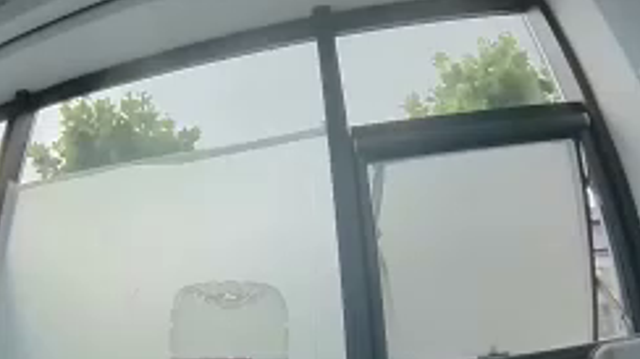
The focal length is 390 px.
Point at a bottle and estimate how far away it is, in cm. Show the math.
Pixel: (229, 349)
Endpoints: (170, 349), (288, 346)
Size in pixels = sqrt((288 - 170)**2 + (349 - 346)**2) = 118 px
Real size ~ 22.5 cm
Distance = focal length * real size / size in pixels = 390 * 22.5 / 118 = 74.4 cm
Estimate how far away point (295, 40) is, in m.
1.62
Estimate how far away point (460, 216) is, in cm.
127.4
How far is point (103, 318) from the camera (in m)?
1.46
